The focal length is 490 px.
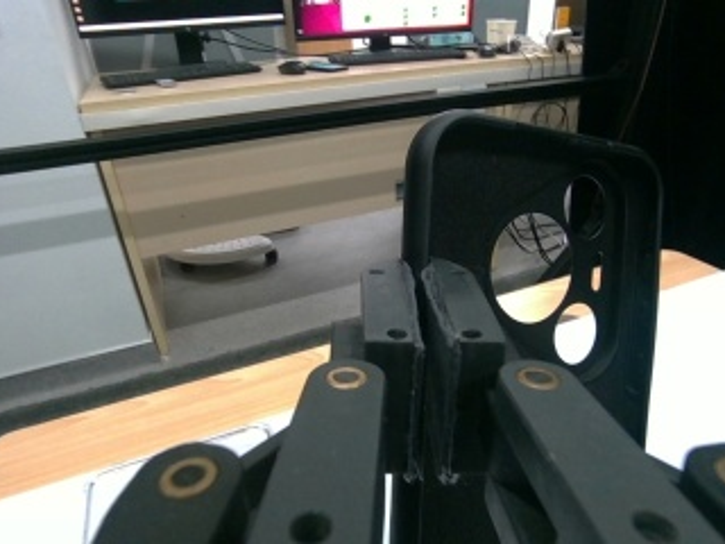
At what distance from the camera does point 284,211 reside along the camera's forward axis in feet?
4.852

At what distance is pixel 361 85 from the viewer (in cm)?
133.1

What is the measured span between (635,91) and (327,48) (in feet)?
3.322

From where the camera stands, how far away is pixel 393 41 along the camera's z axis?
1775mm

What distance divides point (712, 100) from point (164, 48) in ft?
5.888

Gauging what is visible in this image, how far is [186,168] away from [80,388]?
0.686 metres

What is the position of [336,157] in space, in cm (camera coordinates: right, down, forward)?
(-7.7, -34.0, 145.9)

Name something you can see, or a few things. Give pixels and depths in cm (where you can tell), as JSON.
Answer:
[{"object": "wooden desk", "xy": [316, 103]}, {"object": "black frame bar", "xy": [225, 134], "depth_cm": 99.0}, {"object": "keyboard", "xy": [177, 75], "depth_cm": 139.1}]

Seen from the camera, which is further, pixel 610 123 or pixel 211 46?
pixel 211 46

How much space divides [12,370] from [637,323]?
160.6 cm

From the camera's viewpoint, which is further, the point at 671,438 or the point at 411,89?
the point at 411,89

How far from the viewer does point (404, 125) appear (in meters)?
1.490

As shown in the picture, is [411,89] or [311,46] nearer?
[411,89]

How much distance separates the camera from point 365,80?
1351 millimetres

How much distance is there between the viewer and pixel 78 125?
1.132 meters

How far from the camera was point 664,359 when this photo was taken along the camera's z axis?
434mm

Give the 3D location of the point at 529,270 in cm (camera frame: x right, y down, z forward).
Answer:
(63.5, -0.5, 186.9)

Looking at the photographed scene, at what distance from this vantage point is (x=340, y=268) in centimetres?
193.9
